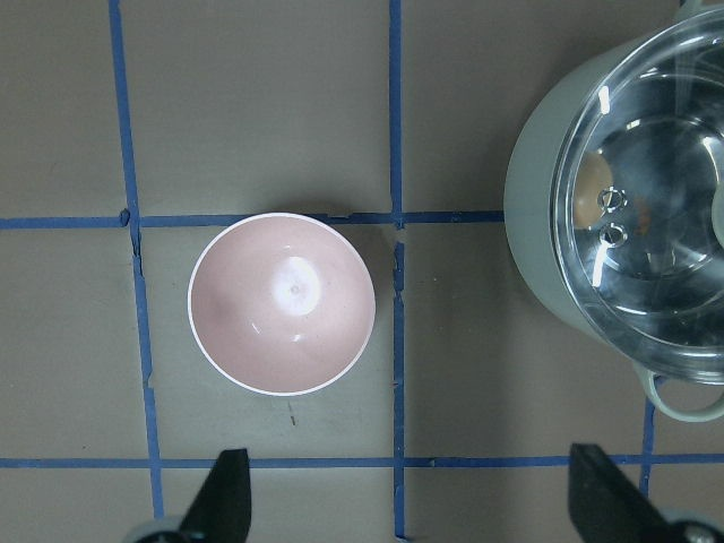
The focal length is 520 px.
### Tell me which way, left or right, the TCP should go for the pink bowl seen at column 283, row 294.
left

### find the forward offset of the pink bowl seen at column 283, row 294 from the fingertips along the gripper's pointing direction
31.4 cm

